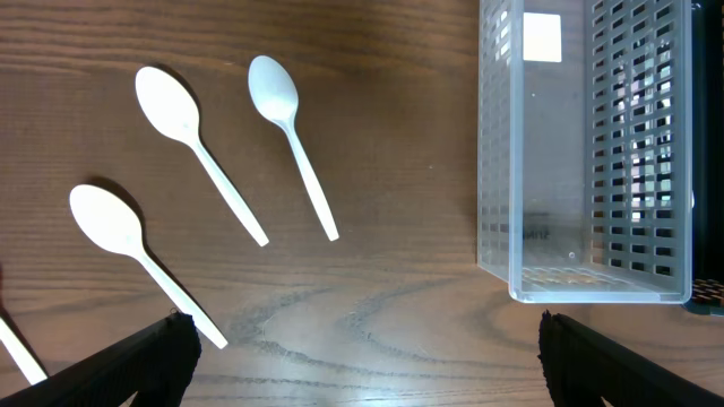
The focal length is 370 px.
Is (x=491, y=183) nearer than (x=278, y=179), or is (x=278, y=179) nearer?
(x=491, y=183)

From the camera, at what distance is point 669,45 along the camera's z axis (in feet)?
0.845

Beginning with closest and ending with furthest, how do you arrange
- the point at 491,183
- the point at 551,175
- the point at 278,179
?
the point at 491,183 < the point at 278,179 < the point at 551,175

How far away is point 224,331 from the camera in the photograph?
30.1 centimetres

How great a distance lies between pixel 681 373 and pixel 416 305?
0.863ft

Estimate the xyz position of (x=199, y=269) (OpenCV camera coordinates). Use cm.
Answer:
(-13.5, 5.4, 30.0)

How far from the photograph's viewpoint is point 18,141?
28.9 centimetres

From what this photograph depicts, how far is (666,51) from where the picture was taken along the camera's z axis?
259 millimetres

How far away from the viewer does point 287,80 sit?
31.0cm

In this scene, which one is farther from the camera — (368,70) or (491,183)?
(368,70)

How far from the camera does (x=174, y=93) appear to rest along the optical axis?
0.963ft

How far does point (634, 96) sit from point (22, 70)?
1.594 ft

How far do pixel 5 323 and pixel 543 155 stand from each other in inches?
18.29

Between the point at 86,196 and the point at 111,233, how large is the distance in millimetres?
34

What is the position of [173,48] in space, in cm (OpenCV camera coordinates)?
(-15.9, -13.0, 30.4)

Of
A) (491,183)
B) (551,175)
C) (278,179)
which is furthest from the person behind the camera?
(551,175)

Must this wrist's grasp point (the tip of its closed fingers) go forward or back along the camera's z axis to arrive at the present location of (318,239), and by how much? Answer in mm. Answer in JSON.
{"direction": "forward", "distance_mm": 216}

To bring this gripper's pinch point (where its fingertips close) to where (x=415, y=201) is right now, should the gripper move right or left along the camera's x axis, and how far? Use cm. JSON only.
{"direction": "right", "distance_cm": 4.5}

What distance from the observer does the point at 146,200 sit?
297 millimetres

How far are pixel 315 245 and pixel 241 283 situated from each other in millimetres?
68

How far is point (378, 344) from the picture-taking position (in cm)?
31.3

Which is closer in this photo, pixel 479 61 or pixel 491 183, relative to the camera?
pixel 491 183

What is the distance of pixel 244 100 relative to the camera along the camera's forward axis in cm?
30.8

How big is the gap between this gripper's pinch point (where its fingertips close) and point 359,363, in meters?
0.239

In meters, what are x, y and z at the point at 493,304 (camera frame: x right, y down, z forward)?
(0.114, 0.089, 0.325)

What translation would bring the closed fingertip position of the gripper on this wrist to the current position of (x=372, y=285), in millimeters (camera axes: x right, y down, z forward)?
(8, 36, 219)

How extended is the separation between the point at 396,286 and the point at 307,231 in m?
0.090
